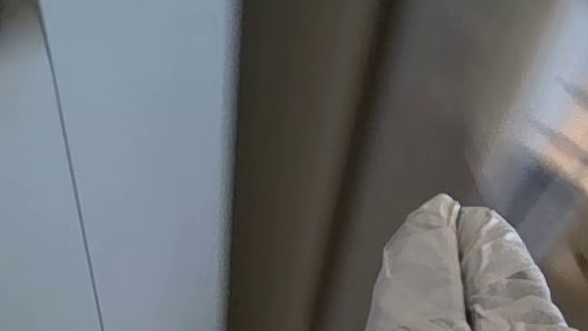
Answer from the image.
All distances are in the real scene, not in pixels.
Kindly provide the distance between pixel x=238, y=174 and pixel x=72, y=231. A rough figure will do.
Answer:
around 9cm
am i right that pixel x=72, y=231 is further from camera than pixel x=186, y=294
(yes/no)
Answer:
no
From where this photo was taken, how far away is pixel x=11, y=314? A rough figure will do.
Answer:
around 23cm
Determine the distance from pixel x=11, y=314 to pixel x=167, y=259. A rough figure will do.
Answer:
around 7cm
depth of pixel x=167, y=259
A rough figure will do.
Answer:
around 29cm
Report the depth value at pixel x=238, y=174. A rough figure will do.
Answer:
around 32cm
How far away does pixel x=284, y=132 sit from the point where this was shot? A rough figure will do.
Answer:
around 30cm
Roughly how far is pixel x=284, y=132 from pixel x=186, y=294 in the actual scene? A rough figure will do.
Answer:
around 8cm
